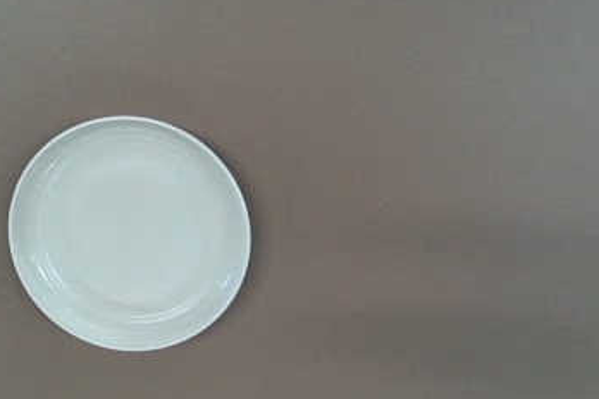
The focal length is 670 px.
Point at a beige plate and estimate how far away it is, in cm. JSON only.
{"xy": [129, 234], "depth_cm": 56.4}
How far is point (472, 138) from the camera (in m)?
0.54
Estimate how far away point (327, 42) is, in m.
0.52
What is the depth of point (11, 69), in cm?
53.8
